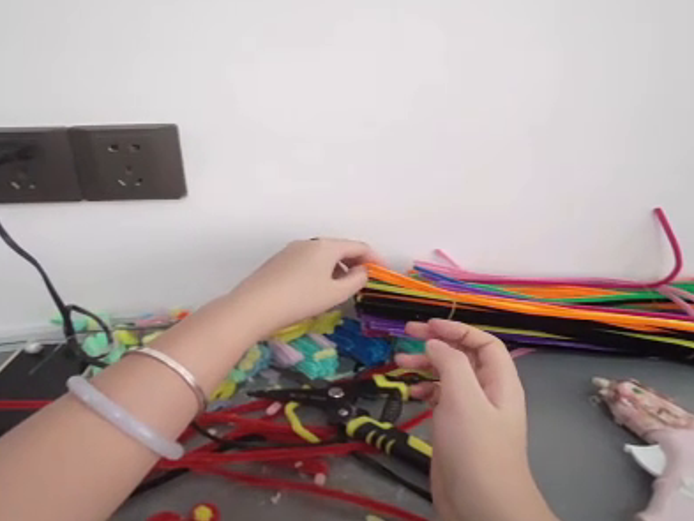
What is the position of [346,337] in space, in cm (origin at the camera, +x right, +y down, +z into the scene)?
(-0.2, 8.0, 48.1)

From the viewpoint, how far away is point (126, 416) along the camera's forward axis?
0.885 feet

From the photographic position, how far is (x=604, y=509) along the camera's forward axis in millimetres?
377

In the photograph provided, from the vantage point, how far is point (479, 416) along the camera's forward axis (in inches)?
11.85

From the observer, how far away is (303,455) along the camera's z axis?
0.398 metres

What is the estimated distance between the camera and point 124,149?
1.359ft

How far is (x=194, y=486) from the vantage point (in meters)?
0.375

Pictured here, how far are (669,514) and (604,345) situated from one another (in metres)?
0.162

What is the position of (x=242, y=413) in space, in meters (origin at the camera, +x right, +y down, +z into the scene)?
(-0.078, 0.142, 0.431)

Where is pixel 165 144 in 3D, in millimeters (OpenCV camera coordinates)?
(-147, -124, 420)

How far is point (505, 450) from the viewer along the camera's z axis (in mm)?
298

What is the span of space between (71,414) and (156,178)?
10.09 inches

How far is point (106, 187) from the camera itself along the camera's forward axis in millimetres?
442

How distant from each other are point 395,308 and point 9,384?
12.88 inches

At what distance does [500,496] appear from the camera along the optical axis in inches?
11.03
